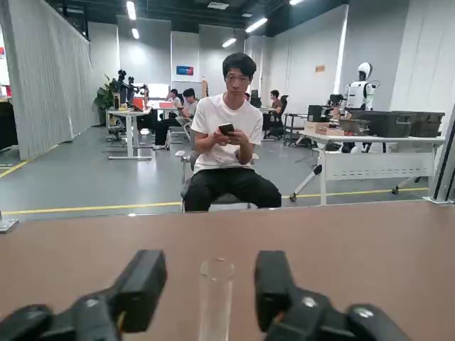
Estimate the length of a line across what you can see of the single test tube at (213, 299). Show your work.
True size ≈ 1.7 cm
Opposite edges: (200, 299), (232, 299)
Apparent size = 232 - 200 = 32 px
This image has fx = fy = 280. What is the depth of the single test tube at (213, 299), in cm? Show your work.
Depth = focal length * true size / apparent size = 280 * 1.7 / 32 = 14.9 cm
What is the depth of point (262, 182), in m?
1.56
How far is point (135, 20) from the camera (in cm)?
595.1
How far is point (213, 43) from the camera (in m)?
6.26
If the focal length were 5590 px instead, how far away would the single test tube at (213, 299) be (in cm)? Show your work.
Depth = focal length * true size / apparent size = 5590 * 1.7 / 32 = 297.0 cm
